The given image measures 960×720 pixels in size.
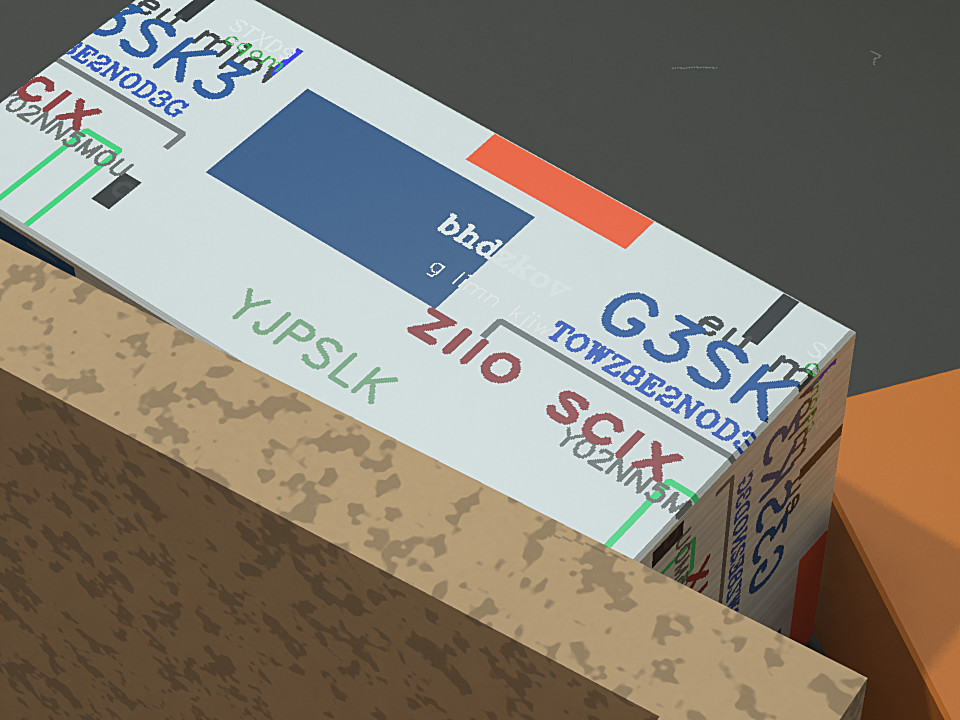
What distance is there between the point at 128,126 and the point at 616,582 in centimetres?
24.9

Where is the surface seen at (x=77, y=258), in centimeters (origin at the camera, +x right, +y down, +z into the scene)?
(-6.7, -1.7, 44.2)

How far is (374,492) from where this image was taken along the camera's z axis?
0.24m

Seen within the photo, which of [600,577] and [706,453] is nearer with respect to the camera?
[600,577]

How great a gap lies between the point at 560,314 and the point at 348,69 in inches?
2.73

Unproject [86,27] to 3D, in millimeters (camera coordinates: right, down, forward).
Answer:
(-91, -76, 609)

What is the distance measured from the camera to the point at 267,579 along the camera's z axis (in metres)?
0.25

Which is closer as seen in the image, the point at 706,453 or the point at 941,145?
the point at 706,453

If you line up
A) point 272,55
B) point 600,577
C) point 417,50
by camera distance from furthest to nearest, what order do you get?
point 417,50
point 272,55
point 600,577

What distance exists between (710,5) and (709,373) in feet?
0.68

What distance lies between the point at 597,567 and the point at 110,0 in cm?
40.7

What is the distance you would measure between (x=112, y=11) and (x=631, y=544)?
0.856 ft

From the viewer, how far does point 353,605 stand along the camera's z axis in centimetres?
24.0

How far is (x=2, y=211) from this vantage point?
0.45m

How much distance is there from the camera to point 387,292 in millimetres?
436

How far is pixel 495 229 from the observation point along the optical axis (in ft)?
1.46

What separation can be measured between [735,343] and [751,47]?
0.619 feet

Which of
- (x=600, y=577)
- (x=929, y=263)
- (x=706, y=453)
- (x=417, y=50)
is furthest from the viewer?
(x=417, y=50)

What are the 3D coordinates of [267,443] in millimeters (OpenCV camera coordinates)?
(-19, 8, 242)

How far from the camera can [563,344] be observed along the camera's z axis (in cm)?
42.8

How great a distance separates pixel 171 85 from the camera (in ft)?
1.54

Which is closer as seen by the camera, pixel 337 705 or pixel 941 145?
pixel 337 705

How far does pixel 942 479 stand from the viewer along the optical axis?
0.47m
